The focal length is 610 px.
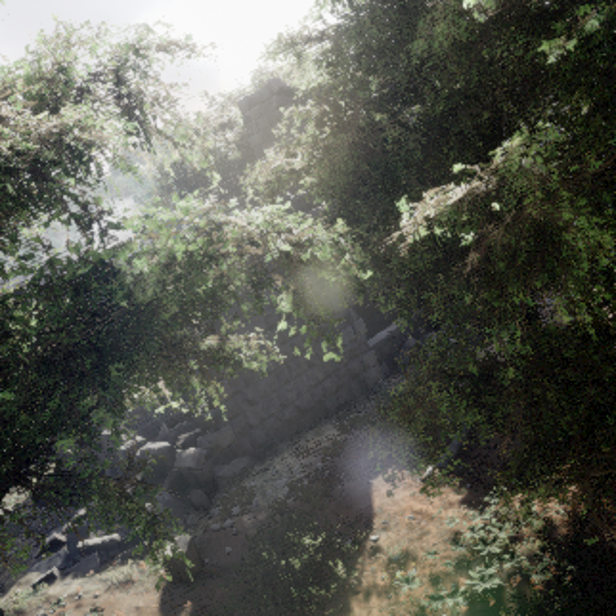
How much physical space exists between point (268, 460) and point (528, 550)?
5.81 m

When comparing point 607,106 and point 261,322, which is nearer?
point 607,106

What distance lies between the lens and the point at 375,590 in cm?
791

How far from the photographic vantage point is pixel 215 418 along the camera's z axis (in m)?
11.8

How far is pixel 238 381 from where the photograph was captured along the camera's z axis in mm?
12495

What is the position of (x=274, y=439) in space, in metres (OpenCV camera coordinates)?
(-0.68, 2.83, 12.92)

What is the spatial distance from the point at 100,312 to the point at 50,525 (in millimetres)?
9198

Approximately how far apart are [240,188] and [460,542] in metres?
21.0

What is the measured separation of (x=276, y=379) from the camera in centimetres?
1323

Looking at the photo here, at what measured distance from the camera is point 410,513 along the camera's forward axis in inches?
354

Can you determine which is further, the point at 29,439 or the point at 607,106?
the point at 607,106

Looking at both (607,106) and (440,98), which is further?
(440,98)

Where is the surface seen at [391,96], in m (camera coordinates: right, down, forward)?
(1.40, -3.41, 10.31)

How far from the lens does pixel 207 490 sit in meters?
11.6

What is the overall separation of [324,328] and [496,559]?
776cm

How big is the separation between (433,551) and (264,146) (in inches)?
664

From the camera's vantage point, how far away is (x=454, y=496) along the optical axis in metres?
9.24

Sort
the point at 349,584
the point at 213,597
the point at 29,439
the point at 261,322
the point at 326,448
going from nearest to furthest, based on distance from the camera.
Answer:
the point at 29,439, the point at 349,584, the point at 213,597, the point at 326,448, the point at 261,322

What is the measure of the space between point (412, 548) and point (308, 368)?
6.25 m

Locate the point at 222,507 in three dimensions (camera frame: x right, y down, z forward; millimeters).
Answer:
(-1471, 3538, 10582)

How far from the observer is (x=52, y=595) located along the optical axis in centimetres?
976

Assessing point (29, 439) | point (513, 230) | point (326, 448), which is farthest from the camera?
point (326, 448)

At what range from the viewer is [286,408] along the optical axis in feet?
43.6
